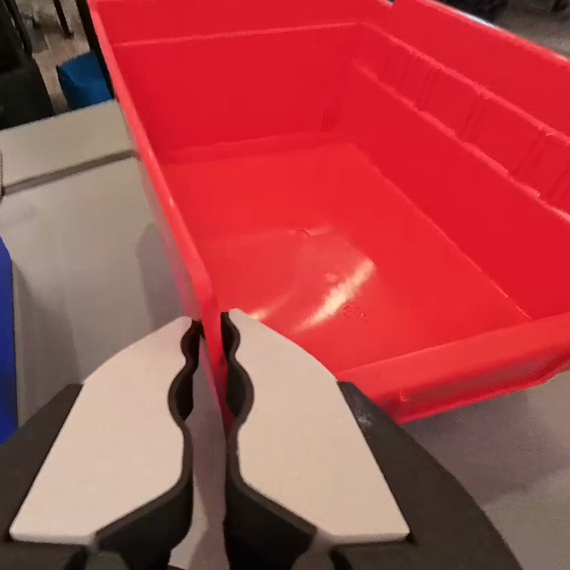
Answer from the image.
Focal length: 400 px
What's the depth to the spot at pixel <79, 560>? 2.0 in
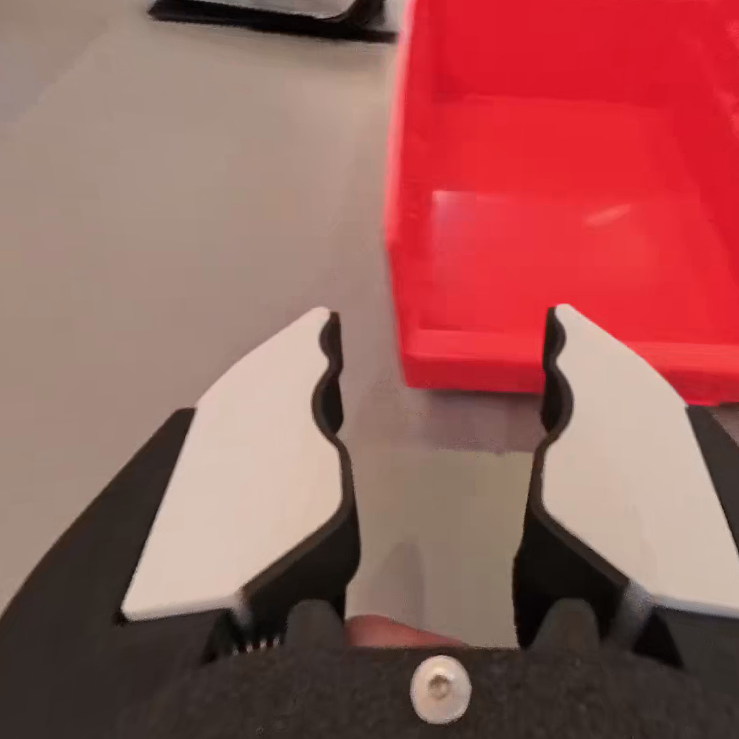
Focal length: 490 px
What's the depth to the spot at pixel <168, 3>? 18.8 in
